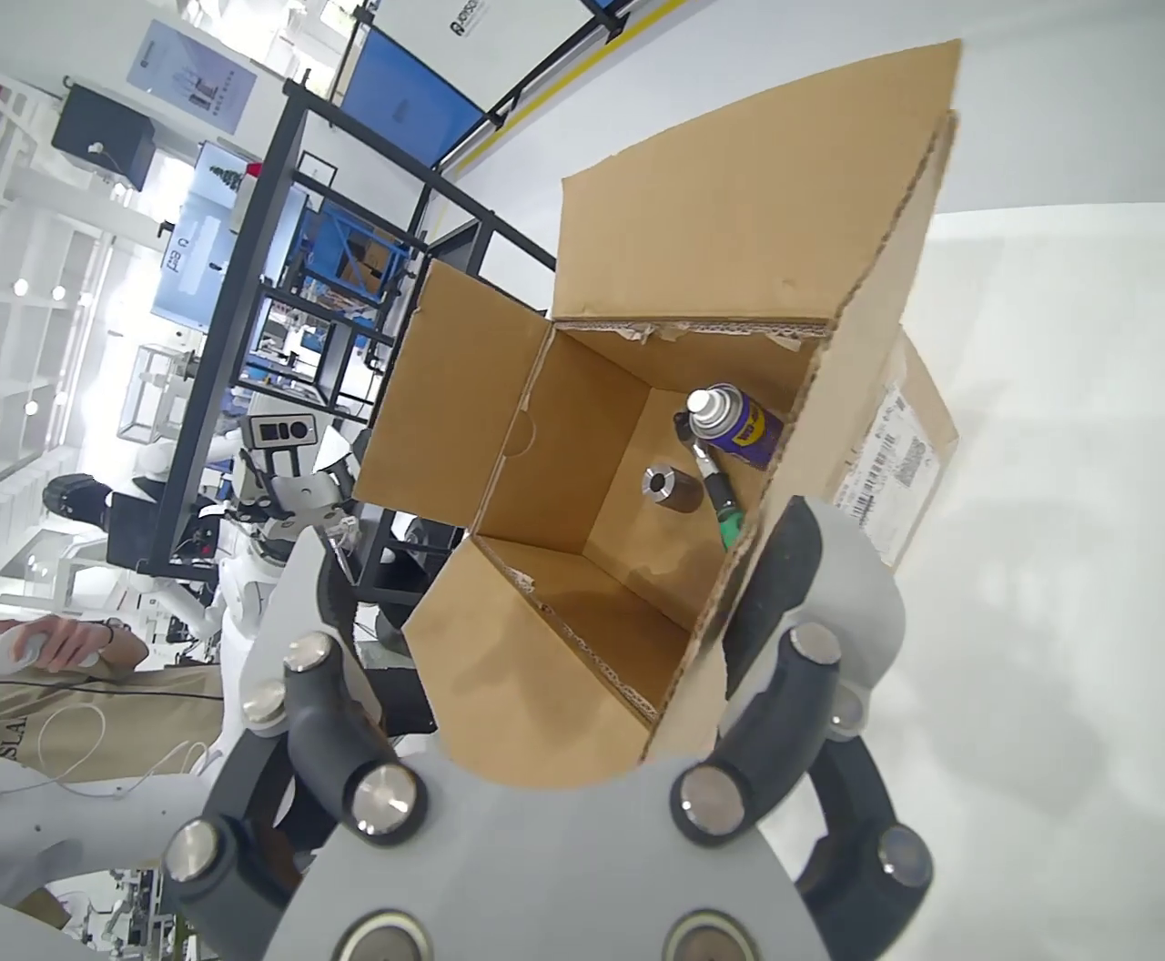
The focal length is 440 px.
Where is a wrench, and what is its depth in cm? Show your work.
Position in the image: (670, 487)
Edge pixels: (644, 475), (700, 503)
Size in the image = sqrt((700 - 644)**2 + (503 - 475)**2) = 63 px
True size ~ 6.0 cm
Distance = focal length * true size / size in the image = 440 * 6.0 / 63 = 41.9 cm
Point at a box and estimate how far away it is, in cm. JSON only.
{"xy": [728, 227], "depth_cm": 26.5}
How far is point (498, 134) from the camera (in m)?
3.064
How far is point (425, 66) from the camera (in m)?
2.803
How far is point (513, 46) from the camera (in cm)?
247.1
